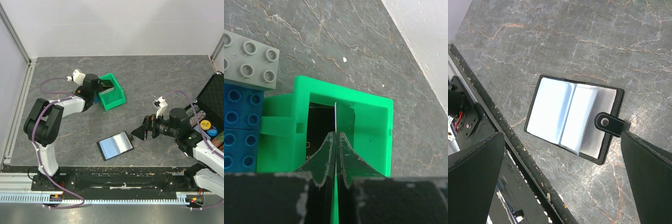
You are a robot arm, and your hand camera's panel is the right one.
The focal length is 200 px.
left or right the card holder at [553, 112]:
Left
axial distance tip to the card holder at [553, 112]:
4.7 inches
